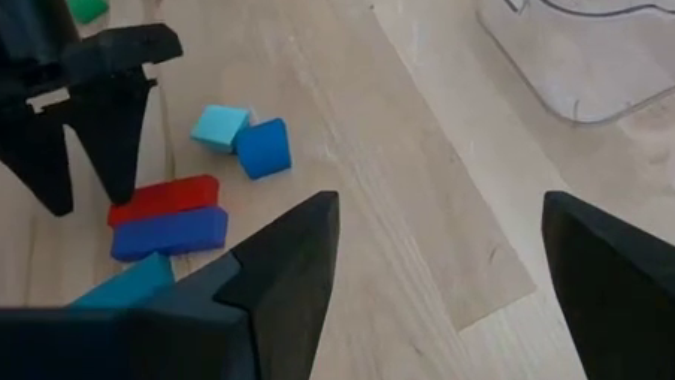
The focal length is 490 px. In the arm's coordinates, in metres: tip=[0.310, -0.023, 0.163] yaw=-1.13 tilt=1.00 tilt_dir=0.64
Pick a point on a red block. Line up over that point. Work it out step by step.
Red block: at (191, 192)
Going straight down, the gripper lands at: (516, 350)
Gap right in the picture ≈ -0.200 m
Gap up in the picture ≈ 0.103 m
Picture right, in the arm's axes = (cos(yaw), sin(yaw)) = (cos(-1.13), sin(-1.13)) = (0.427, -0.904)
Picture up, in the arm's axes = (-sin(yaw), cos(yaw)) = (0.904, 0.427)
Move = gap right × picture right + gap up × picture up = -0.200 × (0.427, -0.904) + 0.103 × (0.904, 0.427) = (0.008, 0.225) m
Goal = tip + move = (0.310, -0.023) + (0.008, 0.225) = (0.318, 0.202) m
Length of the move = √(0.008² + 0.225²) = 0.225 m
Lined up to begin with (within 0.02 m)? 0.225 ≥ 0.02, so no
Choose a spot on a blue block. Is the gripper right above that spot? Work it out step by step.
Blue block: at (188, 232)
Going straight down, the gripper lands at: (516, 350)
Gap right in the picture ≈ -0.196 m
Gap up in the picture ≈ 0.075 m
Picture right, in the arm's axes = (cos(yaw), sin(yaw)) = (cos(-1.13), sin(-1.13)) = (0.427, -0.904)
Picture up, in the arm's axes = (-sin(yaw), cos(yaw)) = (0.904, 0.427)
Move = gap right × picture right + gap up × picture up = -0.196 × (0.427, -0.904) + 0.075 × (0.904, 0.427) = (-0.016, 0.209) m
Goal = tip + move = (0.310, -0.023) + (-0.016, 0.209) = (0.294, 0.186) m
Length of the move = √((-0.016)² + 0.209²) = 0.210 m
Lined up (within 0.02 m)? 0.210 ≥ 0.02, so no
